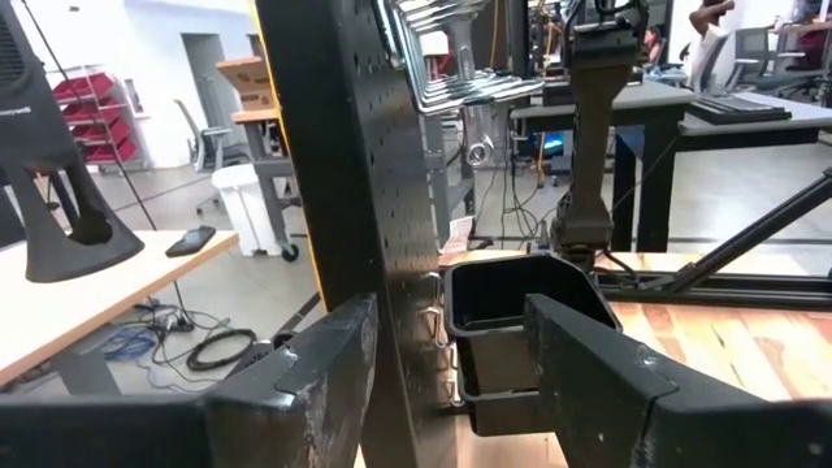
Prompt: What's the approach distance from the fingertips to the peg board at pixel (345, 195) in inches?
Response: 2.2 inches

Prompt: What's the left-right separation from the fingertips to the peg board at pixel (345, 195) in inches?
Response: 1.5 inches left

